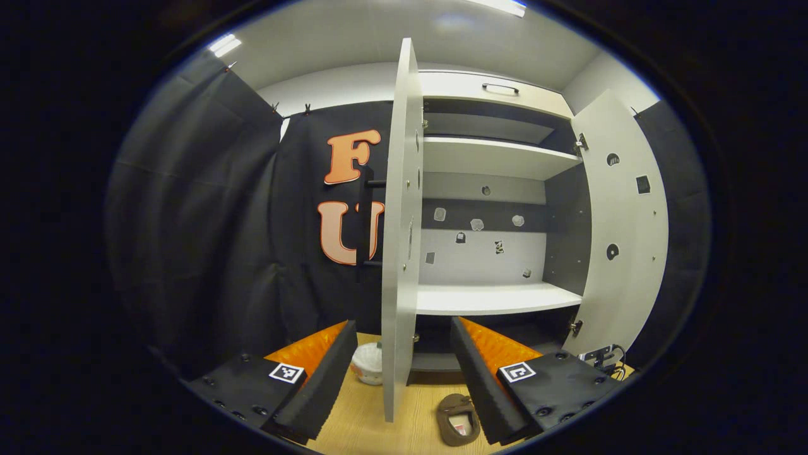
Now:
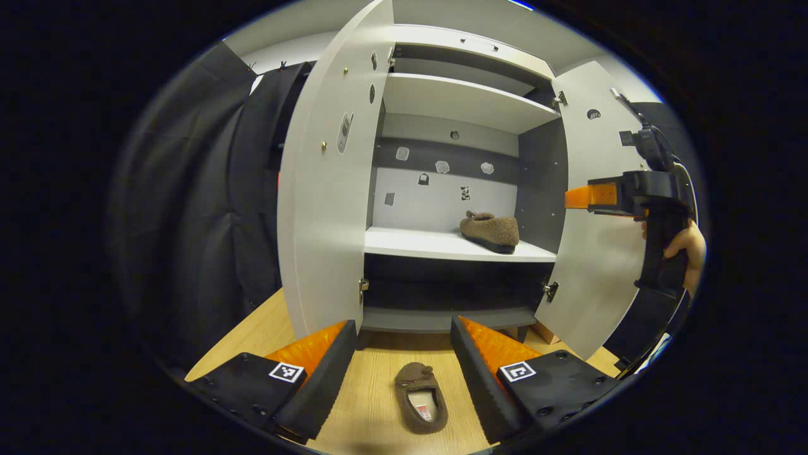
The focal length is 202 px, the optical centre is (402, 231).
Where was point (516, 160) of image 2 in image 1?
[544, 207]
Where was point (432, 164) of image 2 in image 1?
[467, 223]
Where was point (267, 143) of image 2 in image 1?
[304, 193]
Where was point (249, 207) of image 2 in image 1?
[290, 257]
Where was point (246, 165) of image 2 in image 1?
[285, 216]
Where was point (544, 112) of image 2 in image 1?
[567, 159]
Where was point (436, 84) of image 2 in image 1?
[467, 147]
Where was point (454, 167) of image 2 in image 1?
[487, 224]
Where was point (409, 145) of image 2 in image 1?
[445, 205]
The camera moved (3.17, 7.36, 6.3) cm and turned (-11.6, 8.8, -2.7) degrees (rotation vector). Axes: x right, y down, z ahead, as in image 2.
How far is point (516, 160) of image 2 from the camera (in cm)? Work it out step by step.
In image 1: (544, 207)
Lens distortion: too large to triangulate
Estimated depth ~ 58.2 cm
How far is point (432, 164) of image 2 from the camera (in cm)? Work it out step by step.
In image 1: (467, 223)
Lens distortion: too large to triangulate
Estimated depth ~ 58.1 cm
